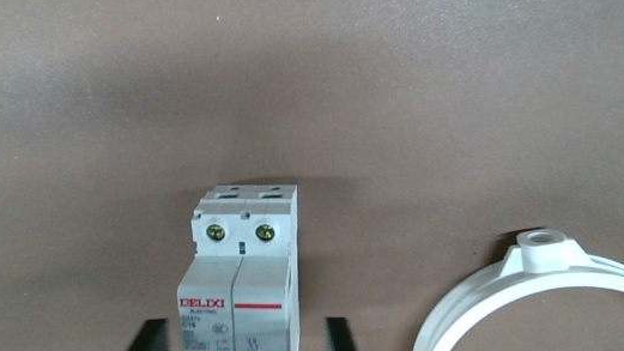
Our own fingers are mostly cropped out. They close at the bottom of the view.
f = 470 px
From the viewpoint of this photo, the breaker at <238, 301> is fifteen centimetres away.
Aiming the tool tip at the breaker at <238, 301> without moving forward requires zero centimetres left and two centimetres up.
